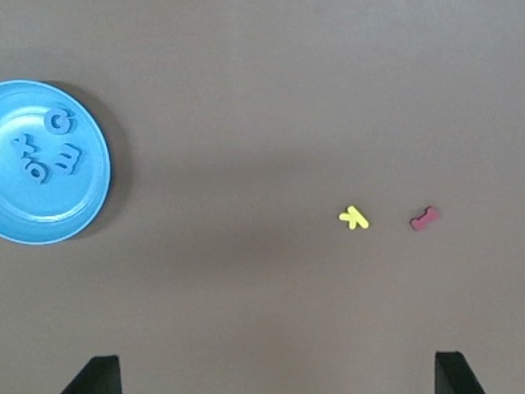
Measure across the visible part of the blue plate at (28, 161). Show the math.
Real size ≈ 19.8 cm
Opposite edges: (28, 80), (28, 244)
Apparent size = 244 - 80 = 164 px
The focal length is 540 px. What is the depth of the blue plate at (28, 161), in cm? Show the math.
Depth = focal length * real size / apparent size = 540 * 19.8 / 164 = 65.2 cm
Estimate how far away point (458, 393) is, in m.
0.123
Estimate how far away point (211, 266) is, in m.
0.670
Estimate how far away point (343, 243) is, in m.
0.658
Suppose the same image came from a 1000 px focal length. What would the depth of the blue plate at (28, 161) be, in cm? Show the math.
Depth = focal length * real size / apparent size = 1000 * 19.8 / 164 = 120.7 cm
